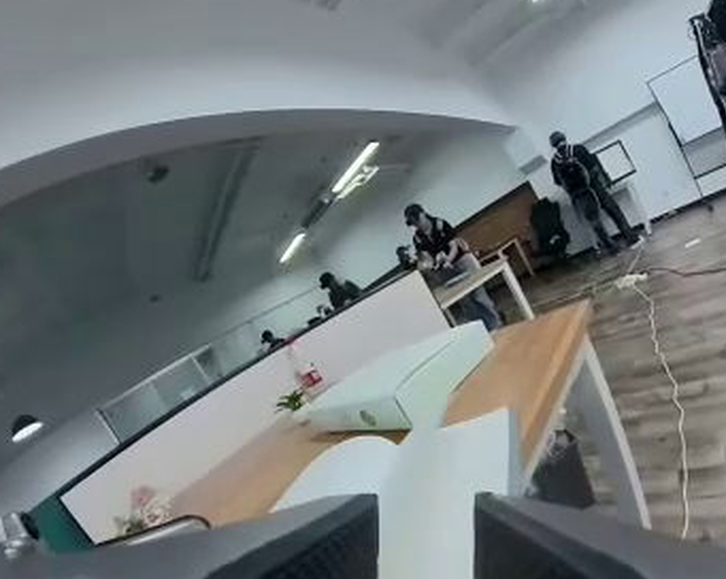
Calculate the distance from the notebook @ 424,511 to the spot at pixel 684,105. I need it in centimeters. 467
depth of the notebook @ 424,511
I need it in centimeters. 22
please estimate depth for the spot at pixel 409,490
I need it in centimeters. 26
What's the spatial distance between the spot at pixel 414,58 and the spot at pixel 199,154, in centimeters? 240
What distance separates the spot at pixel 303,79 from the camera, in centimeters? 198
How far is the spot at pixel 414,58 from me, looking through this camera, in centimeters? 296
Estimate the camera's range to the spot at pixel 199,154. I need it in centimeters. 334
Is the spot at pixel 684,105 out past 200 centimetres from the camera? Yes
